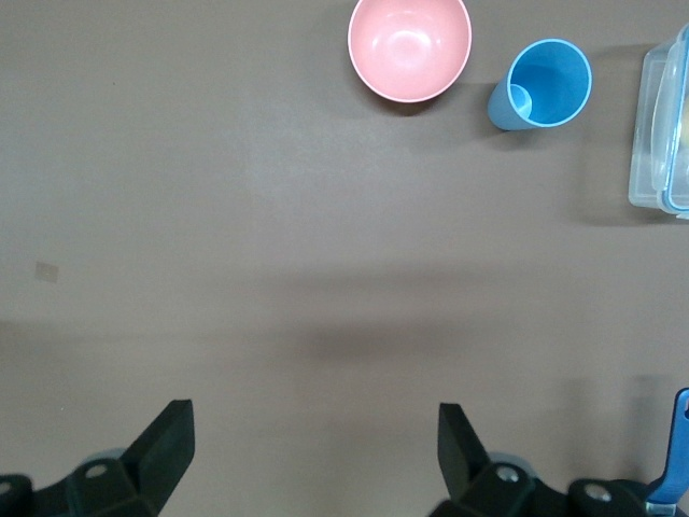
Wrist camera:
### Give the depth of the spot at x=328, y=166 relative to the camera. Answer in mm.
525 mm from the camera.

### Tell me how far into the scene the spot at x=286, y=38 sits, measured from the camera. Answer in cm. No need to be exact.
About 51 cm from the camera.

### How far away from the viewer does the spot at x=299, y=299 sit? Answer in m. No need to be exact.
Depth: 0.55 m.

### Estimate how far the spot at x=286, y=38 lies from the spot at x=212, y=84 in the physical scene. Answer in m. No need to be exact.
About 0.11 m, straight-line.

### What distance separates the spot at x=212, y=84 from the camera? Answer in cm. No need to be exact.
About 51 cm.

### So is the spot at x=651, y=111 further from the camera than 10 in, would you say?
yes

